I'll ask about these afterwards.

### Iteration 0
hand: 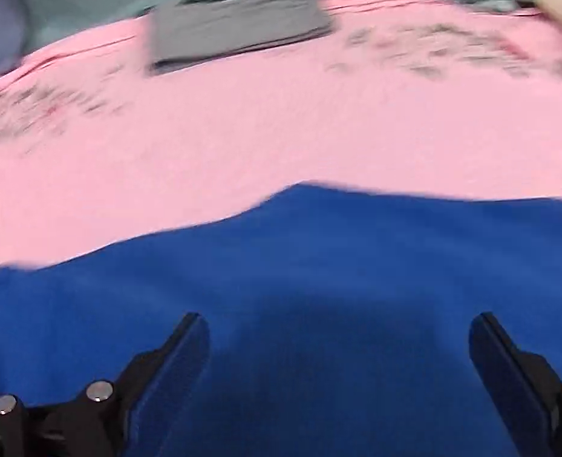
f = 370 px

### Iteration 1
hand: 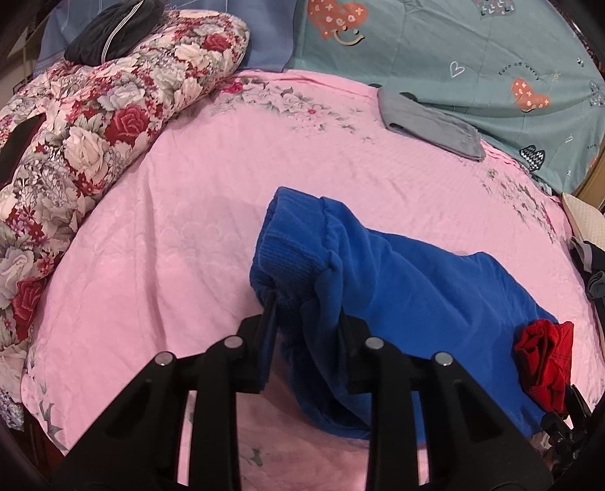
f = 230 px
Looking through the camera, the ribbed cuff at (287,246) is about 10 cm away.
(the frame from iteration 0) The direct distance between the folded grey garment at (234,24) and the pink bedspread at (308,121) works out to 24 cm.
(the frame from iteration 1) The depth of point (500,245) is 25 cm.
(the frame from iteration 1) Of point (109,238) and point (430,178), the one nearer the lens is point (109,238).
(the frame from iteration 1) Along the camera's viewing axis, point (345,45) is 43 cm out.
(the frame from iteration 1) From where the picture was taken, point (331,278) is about 10 cm away.
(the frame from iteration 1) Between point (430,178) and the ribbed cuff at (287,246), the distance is 30 cm.
